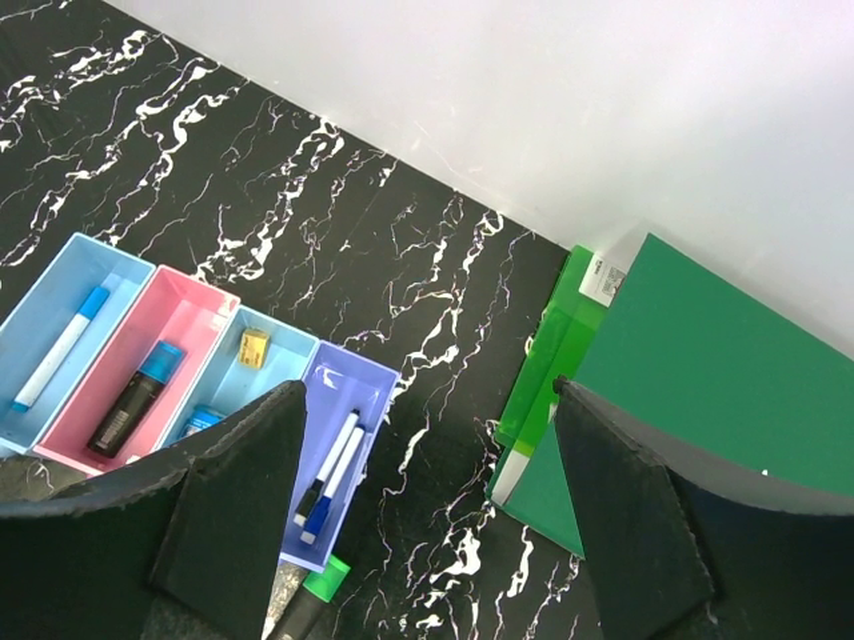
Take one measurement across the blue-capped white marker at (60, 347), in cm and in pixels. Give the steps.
Physical span ≈ 12.3 cm
Edges: (17, 410), (103, 287)
Apparent span = √((103 − 17)² + (410 − 287)²) = 150 px
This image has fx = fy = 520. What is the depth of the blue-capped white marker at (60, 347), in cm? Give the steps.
Depth = focal length × physical span ÷ apparent span = 520 × 12.3 ÷ 150 = 42.6 cm
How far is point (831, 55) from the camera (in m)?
0.325
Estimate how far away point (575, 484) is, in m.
0.130
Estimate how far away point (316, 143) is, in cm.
59.2
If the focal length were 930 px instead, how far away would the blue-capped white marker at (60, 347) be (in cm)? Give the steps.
Depth = focal length × physical span ÷ apparent span = 930 × 12.3 ÷ 150 = 76.3 cm
